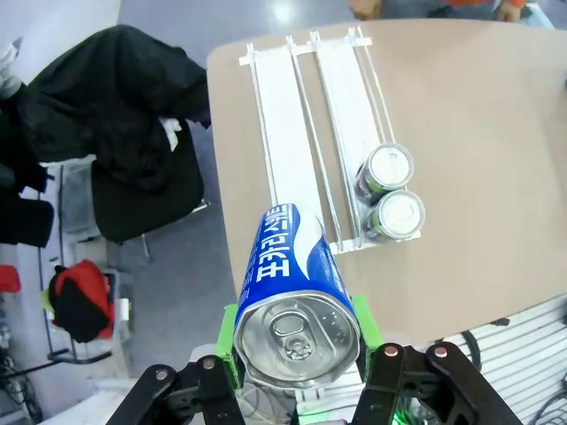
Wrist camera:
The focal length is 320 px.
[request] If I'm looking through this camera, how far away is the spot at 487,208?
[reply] 47.9 centimetres
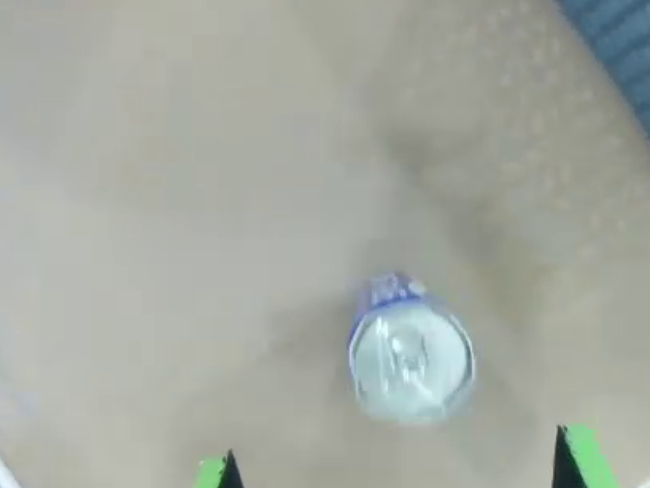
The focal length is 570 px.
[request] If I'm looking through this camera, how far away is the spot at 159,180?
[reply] 36.0 centimetres
